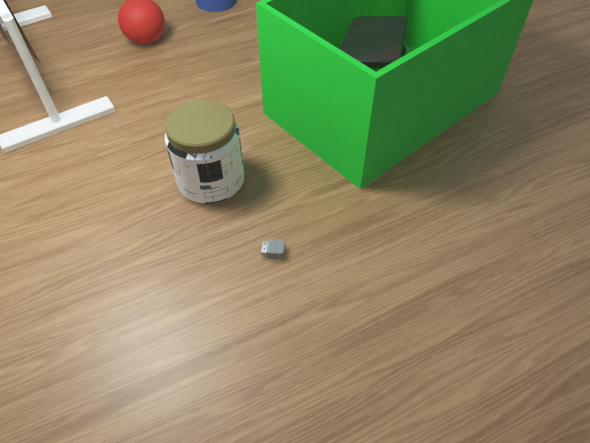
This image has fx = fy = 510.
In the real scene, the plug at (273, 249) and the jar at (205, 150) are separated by 13.5 centimeters, point to point.
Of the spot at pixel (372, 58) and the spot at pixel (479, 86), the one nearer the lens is the spot at pixel (372, 58).
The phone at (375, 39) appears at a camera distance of 64.1 centimeters.
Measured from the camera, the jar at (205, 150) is 57.1 centimeters away.
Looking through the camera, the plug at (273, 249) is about 58.3 centimeters away.
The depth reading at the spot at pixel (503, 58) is 71.1 centimeters.
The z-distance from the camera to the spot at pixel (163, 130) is 72.8 centimeters.
